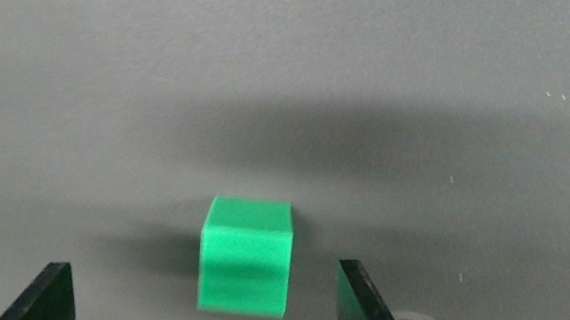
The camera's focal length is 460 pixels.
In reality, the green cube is 3cm wide.
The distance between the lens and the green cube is 17cm.
